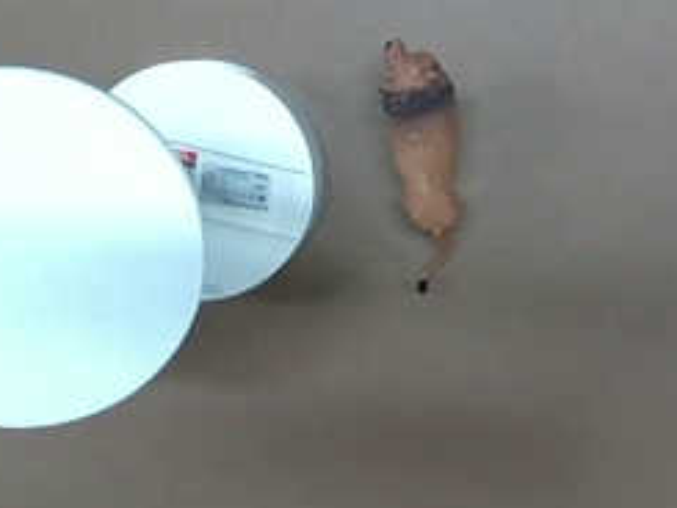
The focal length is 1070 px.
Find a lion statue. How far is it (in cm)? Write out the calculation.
Location: (424, 142)
Endpoints: (393, 167), (458, 156)
Size in pixels = √((458 - 393)² + (167 - 156)²) = 66 px
Physical size ≈ 3.1 cm
Depth = focal length · physical size / size in pixels = 1070 · 3.1 / 66 = 50.3 cm
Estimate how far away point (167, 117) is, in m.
0.515
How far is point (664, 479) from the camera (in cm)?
57.9
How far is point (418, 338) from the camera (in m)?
0.568
